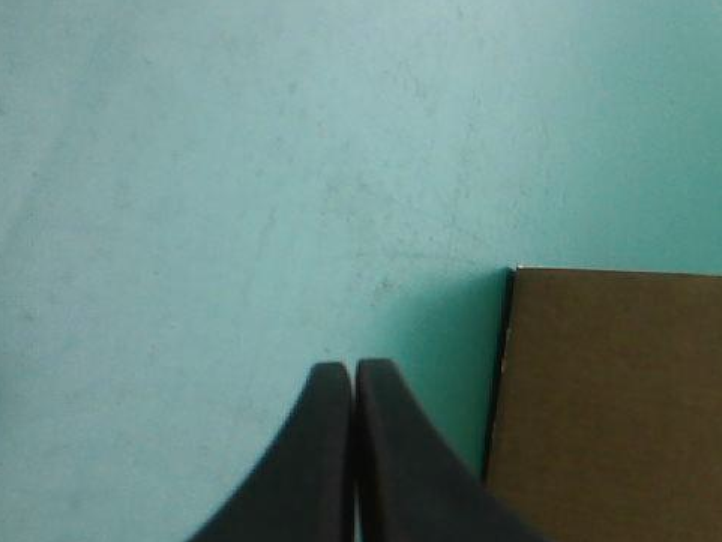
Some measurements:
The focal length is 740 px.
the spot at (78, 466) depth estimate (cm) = 16.0
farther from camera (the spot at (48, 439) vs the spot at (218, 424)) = spot at (218, 424)
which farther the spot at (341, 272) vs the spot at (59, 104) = spot at (341, 272)
